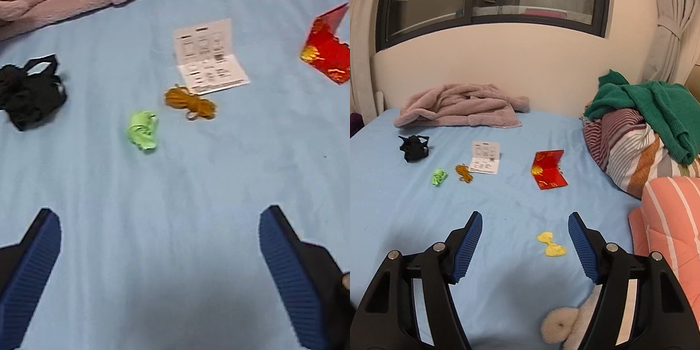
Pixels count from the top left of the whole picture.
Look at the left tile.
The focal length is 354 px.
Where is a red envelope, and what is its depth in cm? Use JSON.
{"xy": [333, 43], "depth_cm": 51.8}
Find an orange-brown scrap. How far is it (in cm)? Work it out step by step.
Position in the image: (190, 102)
Edges: (166, 92), (214, 117)
Apparent size = sqrt((214 - 166)^2 + (117 - 92)^2) = 54 px
Real size: about 7.0 cm
Depth = focal length * real size / apparent size = 354 * 7.0 / 54 = 45.9 cm
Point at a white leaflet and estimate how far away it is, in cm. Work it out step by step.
Position in the image: (209, 55)
Edges: (200, 24), (217, 91)
Apparent size = sqrt((217 - 200)^2 + (91 - 24)^2) = 69 px
Real size: about 10.0 cm
Depth = focal length * real size / apparent size = 354 * 10.0 / 69 = 51.3 cm
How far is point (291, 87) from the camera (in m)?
0.47
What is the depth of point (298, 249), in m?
0.09
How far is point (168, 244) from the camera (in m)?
0.36
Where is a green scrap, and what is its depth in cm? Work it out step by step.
Position in the image: (143, 130)
Edges: (142, 111), (142, 151)
Apparent size = 151 - 111 = 40 px
Real size: about 5.0 cm
Depth = focal length * real size / apparent size = 354 * 5.0 / 40 = 44.2 cm
